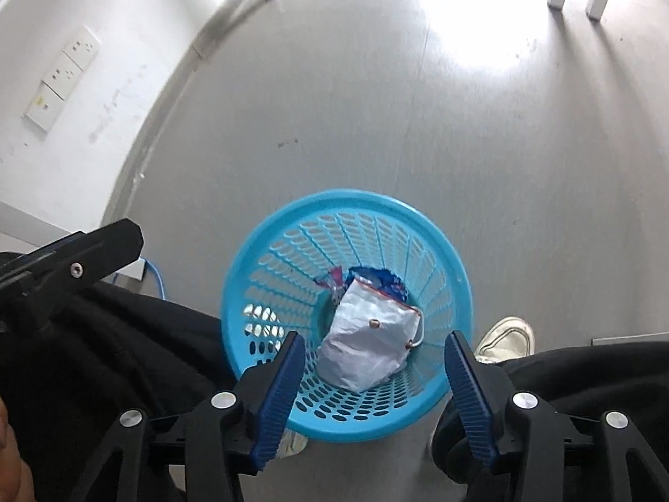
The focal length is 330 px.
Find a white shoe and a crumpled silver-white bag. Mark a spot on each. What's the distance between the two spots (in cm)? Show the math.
White shoe: at (505, 340), depth ≈ 46.9 cm
Crumpled silver-white bag: at (371, 343), depth ≈ 42.7 cm
Offset across the image ≈ 20.6 cm
Depth offset = 46.9 − 42.7 = 4.2 cm
Distance = √(offset across the image² + depth offset²) = √(20.6² + 4.2²) = 21.0 cm
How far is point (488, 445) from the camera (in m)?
0.070
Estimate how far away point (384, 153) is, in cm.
62.0
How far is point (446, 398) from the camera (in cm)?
47.8
